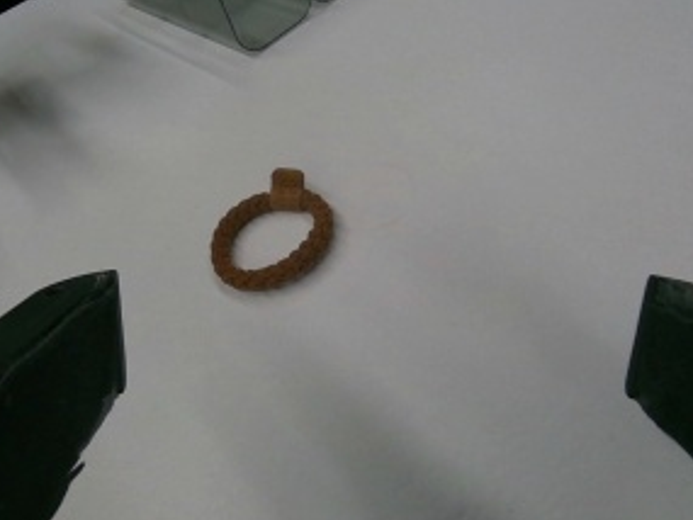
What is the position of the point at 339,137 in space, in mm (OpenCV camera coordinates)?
(-4, -59, 253)

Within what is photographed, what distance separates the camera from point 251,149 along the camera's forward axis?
0.864ft

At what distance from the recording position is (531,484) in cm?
14.6

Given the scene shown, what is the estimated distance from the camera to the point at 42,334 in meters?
0.059

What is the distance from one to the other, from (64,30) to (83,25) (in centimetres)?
2.0

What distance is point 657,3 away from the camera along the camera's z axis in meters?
0.254

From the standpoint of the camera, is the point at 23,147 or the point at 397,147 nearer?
the point at 397,147

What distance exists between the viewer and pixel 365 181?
0.756ft

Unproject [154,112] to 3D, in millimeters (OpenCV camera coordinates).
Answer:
(-115, -88, 308)

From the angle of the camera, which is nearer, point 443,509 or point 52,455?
point 52,455

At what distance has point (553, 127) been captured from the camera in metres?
0.223

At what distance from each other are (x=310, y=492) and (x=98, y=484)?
0.075 metres

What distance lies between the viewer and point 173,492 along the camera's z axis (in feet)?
0.550

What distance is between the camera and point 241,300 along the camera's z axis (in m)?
0.207

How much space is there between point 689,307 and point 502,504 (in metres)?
0.089

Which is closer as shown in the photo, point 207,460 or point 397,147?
point 207,460

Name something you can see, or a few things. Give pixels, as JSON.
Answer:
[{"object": "ring", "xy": [273, 241]}]
